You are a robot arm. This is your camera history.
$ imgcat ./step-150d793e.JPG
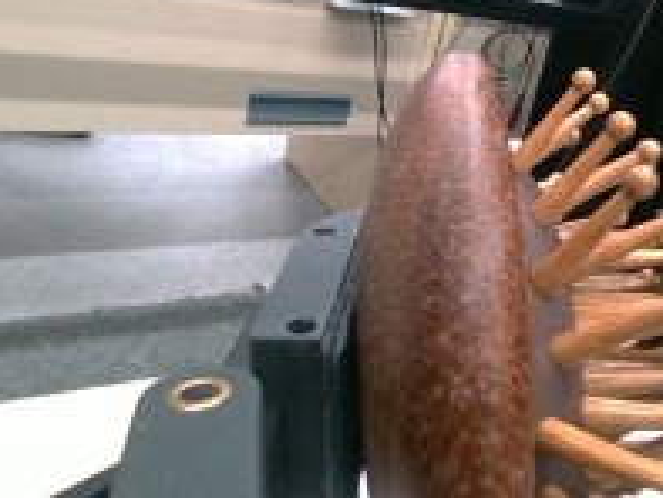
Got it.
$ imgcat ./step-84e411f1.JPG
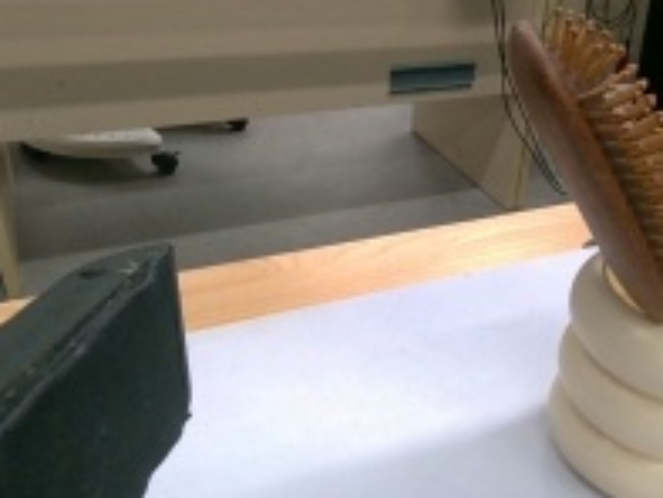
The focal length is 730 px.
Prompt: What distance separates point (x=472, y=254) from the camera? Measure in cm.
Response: 54.4 centimetres

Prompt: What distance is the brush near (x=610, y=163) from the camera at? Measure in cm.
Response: 24.6 centimetres

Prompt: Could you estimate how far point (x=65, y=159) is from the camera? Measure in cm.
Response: 205.3 centimetres

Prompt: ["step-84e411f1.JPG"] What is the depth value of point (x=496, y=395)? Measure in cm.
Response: 39.4 centimetres

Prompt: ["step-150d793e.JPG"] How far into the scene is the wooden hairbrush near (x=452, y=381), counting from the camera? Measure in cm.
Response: 6.9 centimetres

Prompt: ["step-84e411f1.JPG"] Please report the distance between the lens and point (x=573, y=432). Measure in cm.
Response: 33.4 centimetres

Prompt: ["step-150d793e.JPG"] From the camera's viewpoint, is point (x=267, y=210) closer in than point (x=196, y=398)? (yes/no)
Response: No

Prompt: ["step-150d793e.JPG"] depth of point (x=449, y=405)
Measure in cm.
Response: 6.8 centimetres

